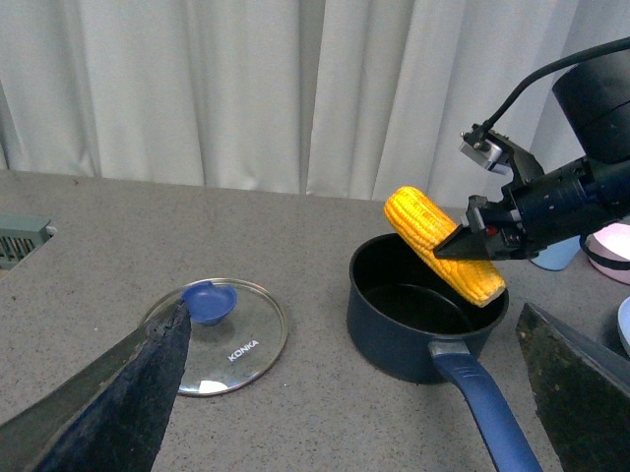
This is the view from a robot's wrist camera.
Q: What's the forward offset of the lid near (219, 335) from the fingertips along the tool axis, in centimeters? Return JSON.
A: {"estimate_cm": 25.5}
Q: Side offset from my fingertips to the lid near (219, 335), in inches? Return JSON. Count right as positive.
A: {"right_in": -4.7}
